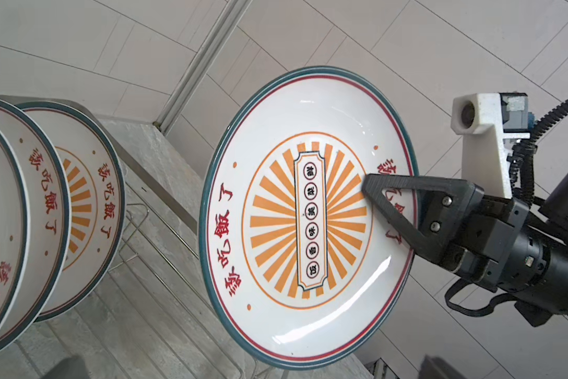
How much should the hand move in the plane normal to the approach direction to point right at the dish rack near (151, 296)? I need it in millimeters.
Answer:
124 mm to the left, then 246 mm down
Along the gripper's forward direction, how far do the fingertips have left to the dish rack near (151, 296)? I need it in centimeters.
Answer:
about 27.8 cm
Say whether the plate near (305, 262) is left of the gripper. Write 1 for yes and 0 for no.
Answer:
0
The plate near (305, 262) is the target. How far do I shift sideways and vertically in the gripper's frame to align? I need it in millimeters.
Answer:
43 mm to the right, then 84 mm down
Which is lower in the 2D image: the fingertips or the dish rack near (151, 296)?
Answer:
the fingertips
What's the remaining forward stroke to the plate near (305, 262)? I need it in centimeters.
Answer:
about 14.4 cm
